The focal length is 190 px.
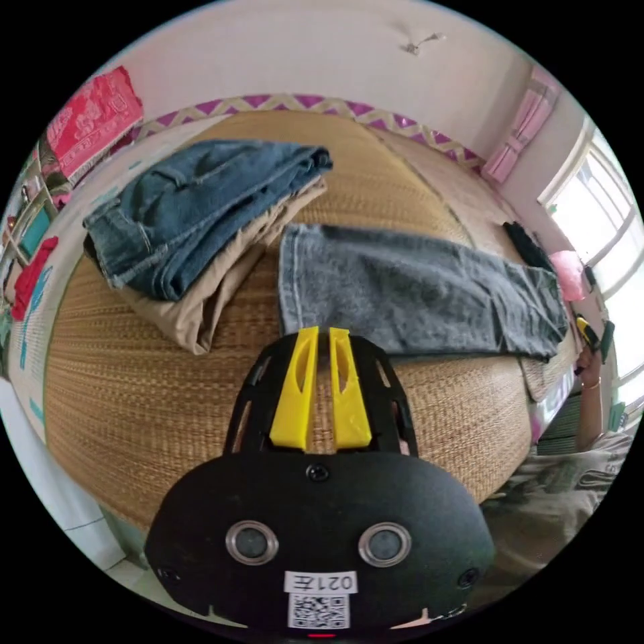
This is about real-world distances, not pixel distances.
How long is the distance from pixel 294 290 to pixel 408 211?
488mm

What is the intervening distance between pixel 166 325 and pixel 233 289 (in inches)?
4.94

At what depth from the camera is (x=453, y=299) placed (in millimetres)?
375

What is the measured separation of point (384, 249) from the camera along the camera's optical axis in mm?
392

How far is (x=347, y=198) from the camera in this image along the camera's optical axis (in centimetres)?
46.8

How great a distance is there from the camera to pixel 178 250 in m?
0.209

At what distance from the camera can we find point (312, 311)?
11.79 inches

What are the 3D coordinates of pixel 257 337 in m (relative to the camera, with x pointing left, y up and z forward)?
(0.103, -0.017, 0.285)

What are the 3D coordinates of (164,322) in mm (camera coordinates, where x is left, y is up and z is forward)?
(228, 7, 214)

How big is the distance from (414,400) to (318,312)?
0.714 ft

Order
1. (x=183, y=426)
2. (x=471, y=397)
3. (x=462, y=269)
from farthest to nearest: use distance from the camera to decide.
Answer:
(x=462, y=269), (x=471, y=397), (x=183, y=426)

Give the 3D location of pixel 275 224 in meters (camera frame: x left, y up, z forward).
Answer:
(0.101, 0.216, 0.356)

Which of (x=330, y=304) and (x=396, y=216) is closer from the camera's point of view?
(x=330, y=304)

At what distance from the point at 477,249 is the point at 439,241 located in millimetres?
271

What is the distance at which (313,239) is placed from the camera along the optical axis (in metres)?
0.340

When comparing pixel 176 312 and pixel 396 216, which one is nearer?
pixel 176 312

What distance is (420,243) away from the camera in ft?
1.381

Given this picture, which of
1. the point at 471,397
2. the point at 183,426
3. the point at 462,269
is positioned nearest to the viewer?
the point at 183,426

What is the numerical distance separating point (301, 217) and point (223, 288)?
0.257 m

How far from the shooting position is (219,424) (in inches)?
8.94

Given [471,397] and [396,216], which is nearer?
[471,397]

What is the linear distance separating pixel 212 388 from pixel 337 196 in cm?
55.5

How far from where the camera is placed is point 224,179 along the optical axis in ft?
0.767
